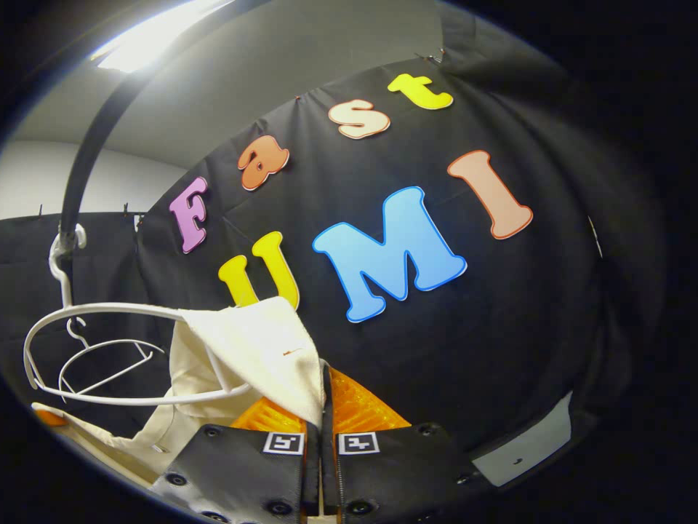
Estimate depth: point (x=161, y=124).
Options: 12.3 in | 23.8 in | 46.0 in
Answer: 46.0 in
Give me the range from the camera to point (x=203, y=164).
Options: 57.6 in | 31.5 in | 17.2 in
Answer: 31.5 in
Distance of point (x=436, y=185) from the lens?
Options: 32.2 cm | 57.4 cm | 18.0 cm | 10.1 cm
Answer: 57.4 cm
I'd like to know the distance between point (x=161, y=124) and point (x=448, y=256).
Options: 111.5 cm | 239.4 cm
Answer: 239.4 cm
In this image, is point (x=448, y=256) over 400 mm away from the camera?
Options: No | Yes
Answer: Yes
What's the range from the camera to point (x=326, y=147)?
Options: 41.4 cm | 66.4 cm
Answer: 66.4 cm
